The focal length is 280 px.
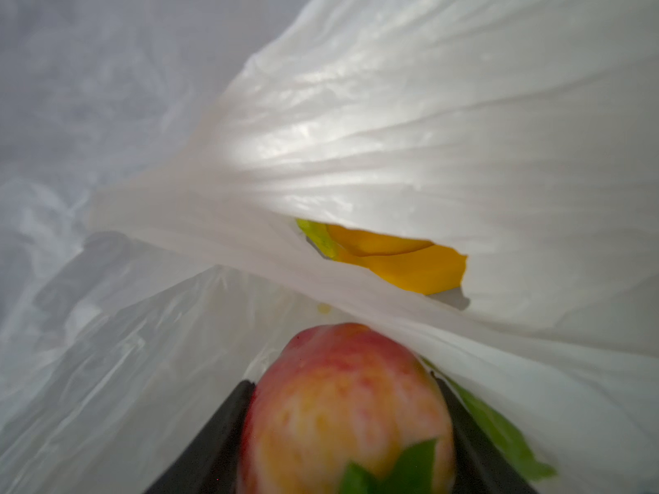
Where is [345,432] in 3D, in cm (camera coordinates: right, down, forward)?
(0.4, 3.9, 6.4)

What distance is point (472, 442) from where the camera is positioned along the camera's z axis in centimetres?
6.6

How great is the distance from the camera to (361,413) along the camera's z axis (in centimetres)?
6.6

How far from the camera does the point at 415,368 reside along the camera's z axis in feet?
0.252

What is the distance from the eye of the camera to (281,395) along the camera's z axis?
0.071 meters

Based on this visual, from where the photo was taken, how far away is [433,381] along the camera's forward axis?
3.11 inches

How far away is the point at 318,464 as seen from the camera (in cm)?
6.2

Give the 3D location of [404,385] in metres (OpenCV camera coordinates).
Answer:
(0.019, 0.033, 0.072)

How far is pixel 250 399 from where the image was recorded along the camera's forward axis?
0.276 feet

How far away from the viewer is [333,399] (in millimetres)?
67

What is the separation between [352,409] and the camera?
0.066 meters

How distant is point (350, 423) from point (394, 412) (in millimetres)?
11

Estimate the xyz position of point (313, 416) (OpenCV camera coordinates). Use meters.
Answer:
(-0.004, 0.037, 0.065)
